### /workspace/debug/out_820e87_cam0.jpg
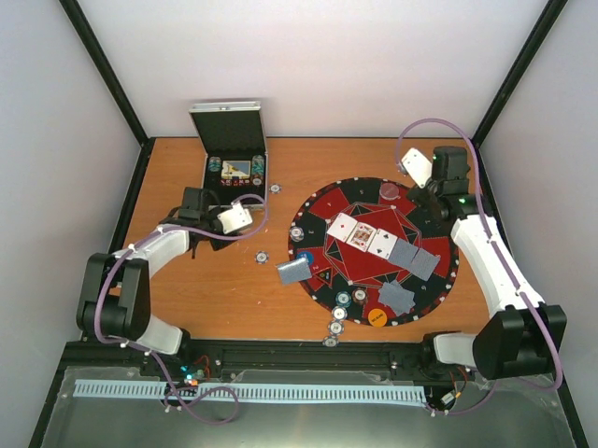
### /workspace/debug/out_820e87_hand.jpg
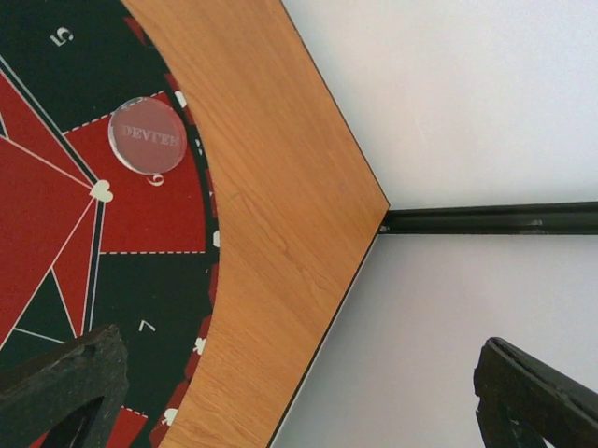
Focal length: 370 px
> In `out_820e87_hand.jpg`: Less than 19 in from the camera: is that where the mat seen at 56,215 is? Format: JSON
{"estimate": true}
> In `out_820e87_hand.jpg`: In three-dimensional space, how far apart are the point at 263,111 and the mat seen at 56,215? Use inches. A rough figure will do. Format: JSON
{"estimate_in": 9}
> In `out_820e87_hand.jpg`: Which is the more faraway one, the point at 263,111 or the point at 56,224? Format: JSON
{"estimate": "point at 263,111"}
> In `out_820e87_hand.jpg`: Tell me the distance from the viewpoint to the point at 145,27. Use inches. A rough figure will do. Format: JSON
{"estimate_in": 12}
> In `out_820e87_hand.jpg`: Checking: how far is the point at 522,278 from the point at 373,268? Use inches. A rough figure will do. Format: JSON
{"estimate_in": 8}
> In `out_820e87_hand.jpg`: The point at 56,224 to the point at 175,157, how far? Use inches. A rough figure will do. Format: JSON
{"estimate_in": 4}
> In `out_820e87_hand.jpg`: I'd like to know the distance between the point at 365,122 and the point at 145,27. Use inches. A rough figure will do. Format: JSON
{"estimate_in": 12}
